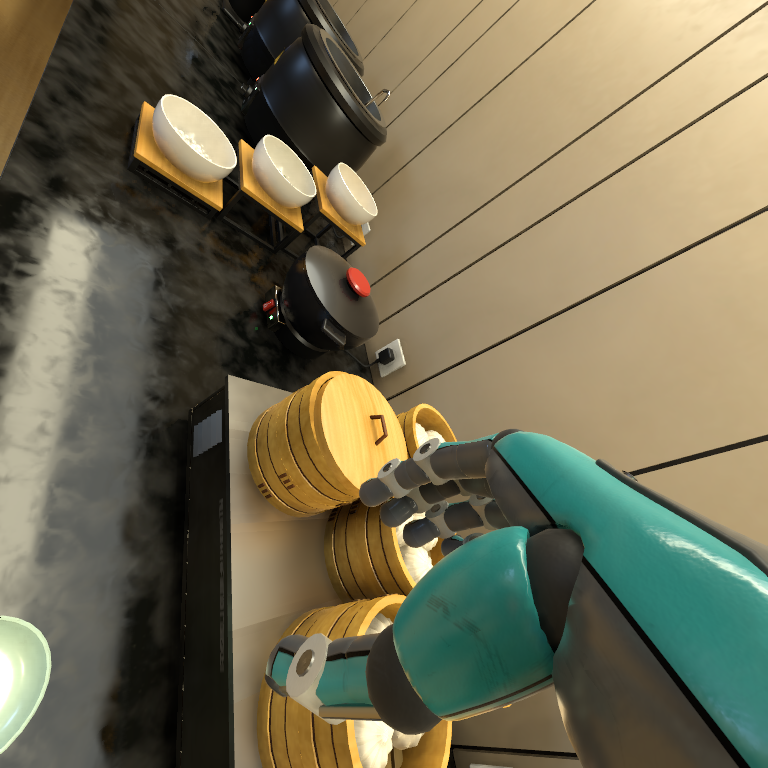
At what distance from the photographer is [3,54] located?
4.700ft

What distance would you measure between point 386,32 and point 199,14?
2.297 ft

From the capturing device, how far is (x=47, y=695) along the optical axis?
0.33m

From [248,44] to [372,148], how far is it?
0.56 meters

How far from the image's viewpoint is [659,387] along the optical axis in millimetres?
627

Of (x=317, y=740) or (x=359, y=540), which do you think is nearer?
(x=317, y=740)

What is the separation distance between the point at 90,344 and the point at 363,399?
372 millimetres

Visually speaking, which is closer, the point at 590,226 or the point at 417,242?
the point at 590,226

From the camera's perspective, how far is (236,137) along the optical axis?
3.286 feet

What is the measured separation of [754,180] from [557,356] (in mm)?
420

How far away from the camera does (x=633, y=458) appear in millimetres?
625

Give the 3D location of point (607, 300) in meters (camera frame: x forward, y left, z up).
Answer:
(0.711, -0.439, 0.164)

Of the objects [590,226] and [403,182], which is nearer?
[590,226]

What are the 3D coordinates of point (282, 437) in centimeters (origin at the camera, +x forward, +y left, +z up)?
(42.0, 11.8, -6.2)

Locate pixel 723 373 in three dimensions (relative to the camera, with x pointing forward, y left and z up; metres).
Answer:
(0.581, -0.545, 0.017)

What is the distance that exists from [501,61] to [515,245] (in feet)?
2.01

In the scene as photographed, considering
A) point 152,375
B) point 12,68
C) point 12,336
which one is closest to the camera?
point 12,336

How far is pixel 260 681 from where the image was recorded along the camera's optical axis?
1.167 ft

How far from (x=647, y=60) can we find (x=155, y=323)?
1125 mm

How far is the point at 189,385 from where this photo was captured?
571 millimetres

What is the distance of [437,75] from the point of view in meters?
1.19

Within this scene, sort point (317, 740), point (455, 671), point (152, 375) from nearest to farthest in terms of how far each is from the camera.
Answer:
point (455, 671) < point (317, 740) < point (152, 375)

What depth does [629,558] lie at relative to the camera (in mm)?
44
